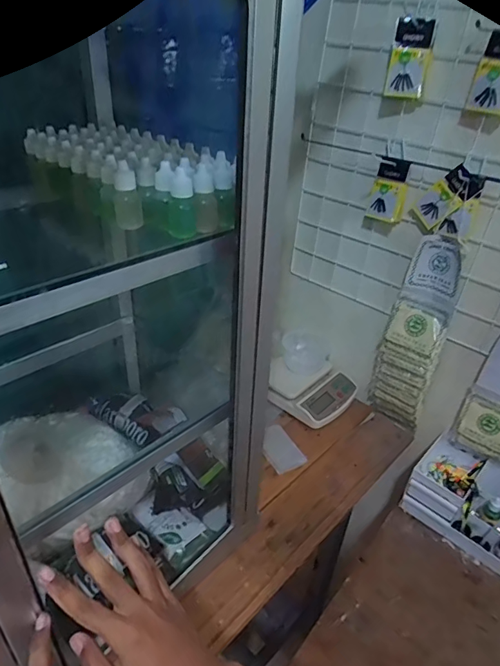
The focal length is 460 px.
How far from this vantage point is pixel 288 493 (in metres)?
0.74

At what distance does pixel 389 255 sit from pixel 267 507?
0.47m

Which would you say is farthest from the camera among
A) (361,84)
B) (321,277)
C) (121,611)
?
(321,277)

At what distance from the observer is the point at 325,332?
0.94 metres

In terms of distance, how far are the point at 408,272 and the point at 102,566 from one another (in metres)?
0.62

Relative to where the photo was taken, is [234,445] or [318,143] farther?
[318,143]

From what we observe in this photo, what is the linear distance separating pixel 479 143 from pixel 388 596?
2.221 ft

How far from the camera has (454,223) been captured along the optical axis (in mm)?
688

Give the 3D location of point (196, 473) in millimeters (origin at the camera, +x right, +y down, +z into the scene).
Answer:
(-73, 194, 629)

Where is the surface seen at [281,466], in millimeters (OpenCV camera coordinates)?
(56, 240, 822)

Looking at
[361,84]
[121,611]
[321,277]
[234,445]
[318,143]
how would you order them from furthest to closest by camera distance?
[321,277] → [318,143] → [361,84] → [234,445] → [121,611]

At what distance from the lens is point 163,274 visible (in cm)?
43.4

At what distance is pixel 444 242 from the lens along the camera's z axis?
2.329 feet

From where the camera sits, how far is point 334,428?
0.85 metres

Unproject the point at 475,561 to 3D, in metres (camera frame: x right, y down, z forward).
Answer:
(0.369, 0.374, 0.747)

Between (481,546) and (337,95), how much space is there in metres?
0.78

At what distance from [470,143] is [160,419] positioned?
0.57 metres

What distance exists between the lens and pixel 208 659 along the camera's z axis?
1.235 feet

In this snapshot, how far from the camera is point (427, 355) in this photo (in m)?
0.77

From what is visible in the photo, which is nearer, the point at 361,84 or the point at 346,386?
the point at 361,84

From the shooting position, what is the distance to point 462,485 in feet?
2.51

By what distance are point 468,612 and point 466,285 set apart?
1.637ft
